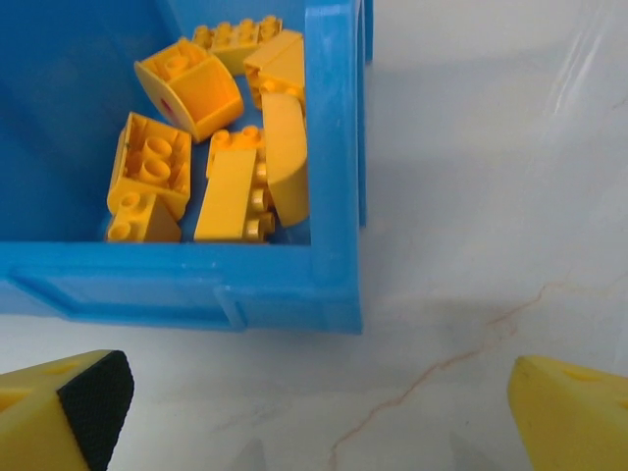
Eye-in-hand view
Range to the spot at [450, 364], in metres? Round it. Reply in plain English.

In this image, the depth of the spot at [450, 364] is roughly 0.14 metres.

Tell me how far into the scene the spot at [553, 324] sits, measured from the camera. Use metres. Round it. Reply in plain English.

The spot at [553, 324] appears at a camera distance of 0.14 metres.

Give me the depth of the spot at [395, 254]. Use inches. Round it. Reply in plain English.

The spot at [395, 254] lies at roughly 7 inches from the camera.

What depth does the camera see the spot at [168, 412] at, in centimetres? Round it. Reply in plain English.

The z-distance from the camera to the spot at [168, 412] is 14 centimetres.

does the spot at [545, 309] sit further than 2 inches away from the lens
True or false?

true

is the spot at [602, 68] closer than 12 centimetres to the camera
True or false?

false

